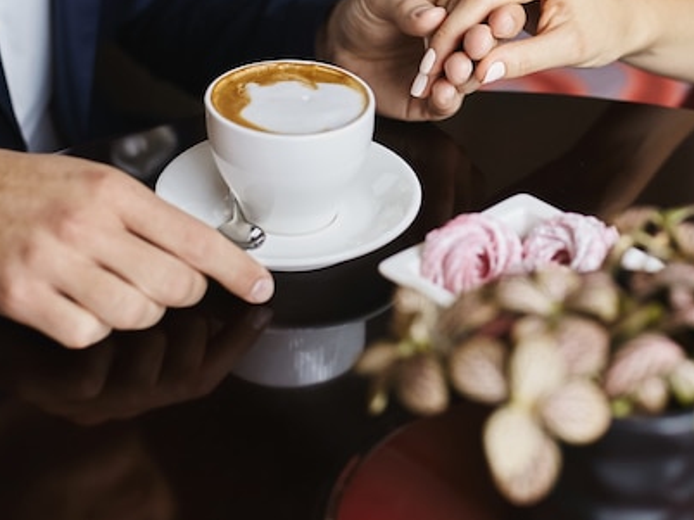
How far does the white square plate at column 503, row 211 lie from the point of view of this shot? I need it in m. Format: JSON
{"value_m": 1.186}
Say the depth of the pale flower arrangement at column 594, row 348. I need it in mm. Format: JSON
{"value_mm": 936}
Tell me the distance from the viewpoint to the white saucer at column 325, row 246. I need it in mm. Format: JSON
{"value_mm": 1227}
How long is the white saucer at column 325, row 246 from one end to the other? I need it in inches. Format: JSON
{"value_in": 6.1}
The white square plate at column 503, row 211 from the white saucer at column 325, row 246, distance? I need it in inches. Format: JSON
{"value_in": 4.4}
